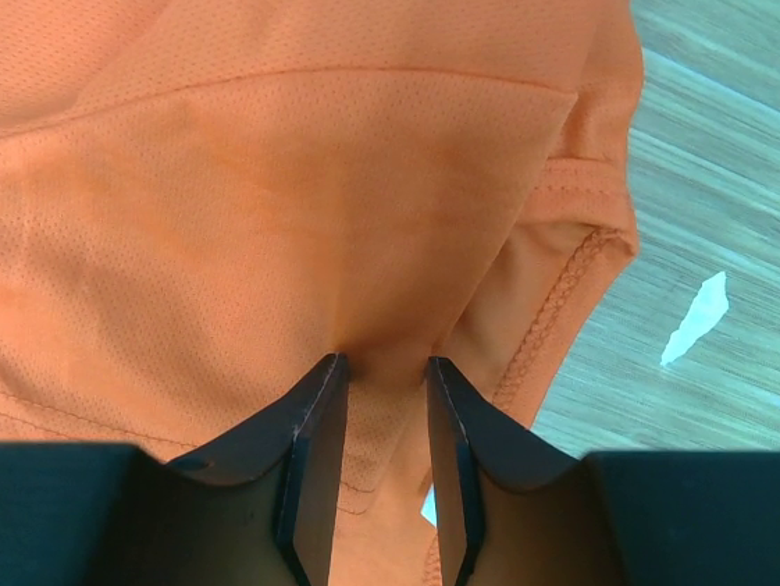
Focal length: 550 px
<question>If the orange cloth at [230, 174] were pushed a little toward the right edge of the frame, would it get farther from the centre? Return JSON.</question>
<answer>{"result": "no"}</answer>
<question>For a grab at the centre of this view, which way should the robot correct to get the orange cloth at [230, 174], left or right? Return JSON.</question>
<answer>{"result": "left"}</answer>
